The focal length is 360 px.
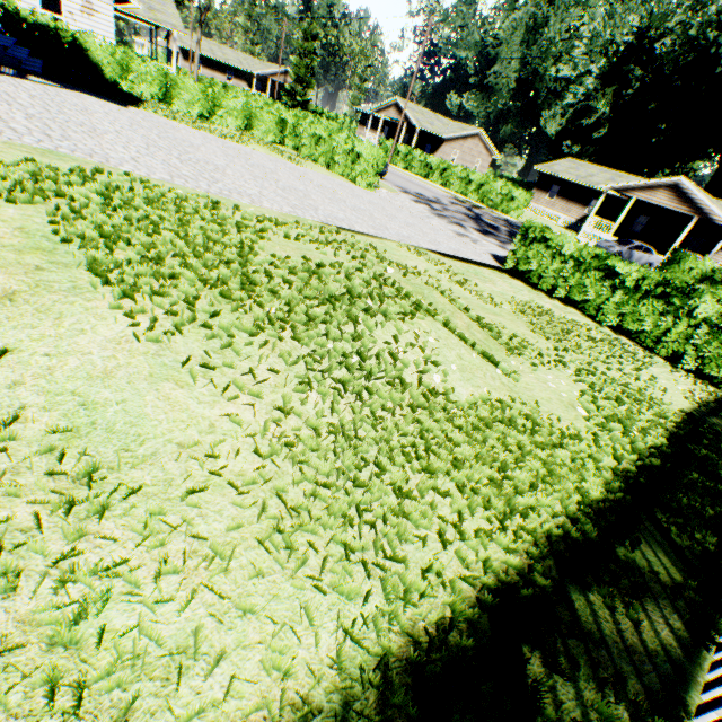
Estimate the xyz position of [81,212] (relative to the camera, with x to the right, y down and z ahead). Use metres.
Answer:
(-2.39, -1.27, 3.10)

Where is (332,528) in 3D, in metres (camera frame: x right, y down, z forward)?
(-0.16, 0.91, 1.95)

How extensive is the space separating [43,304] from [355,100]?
298ft

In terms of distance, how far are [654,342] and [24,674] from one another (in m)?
12.8

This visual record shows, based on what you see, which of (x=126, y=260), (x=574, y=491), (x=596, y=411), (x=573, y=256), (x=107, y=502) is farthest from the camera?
(x=573, y=256)

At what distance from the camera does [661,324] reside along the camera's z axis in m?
9.71

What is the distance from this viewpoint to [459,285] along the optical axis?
8.23 meters

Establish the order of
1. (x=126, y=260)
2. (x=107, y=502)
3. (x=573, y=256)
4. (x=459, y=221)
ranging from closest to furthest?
1. (x=107, y=502)
2. (x=126, y=260)
3. (x=573, y=256)
4. (x=459, y=221)

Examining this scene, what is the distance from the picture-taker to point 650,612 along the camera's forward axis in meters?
2.26

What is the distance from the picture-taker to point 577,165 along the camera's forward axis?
42.5 meters

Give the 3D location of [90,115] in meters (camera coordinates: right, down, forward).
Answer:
(-6.52, -5.92, 8.71)

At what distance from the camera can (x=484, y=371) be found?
414 cm

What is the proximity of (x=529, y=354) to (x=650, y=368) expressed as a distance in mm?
5325

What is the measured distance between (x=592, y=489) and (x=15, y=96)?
39.7 ft

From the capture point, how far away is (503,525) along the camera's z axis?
238 cm

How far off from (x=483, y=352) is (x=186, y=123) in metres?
16.6

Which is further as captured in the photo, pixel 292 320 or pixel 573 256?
pixel 573 256

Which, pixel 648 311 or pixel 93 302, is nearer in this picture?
pixel 93 302

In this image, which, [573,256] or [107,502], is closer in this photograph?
[107,502]

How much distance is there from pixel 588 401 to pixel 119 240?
5.71m

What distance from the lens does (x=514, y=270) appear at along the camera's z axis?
511 inches

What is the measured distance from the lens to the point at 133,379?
6.89 feet

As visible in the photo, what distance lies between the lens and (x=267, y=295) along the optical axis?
3.15m
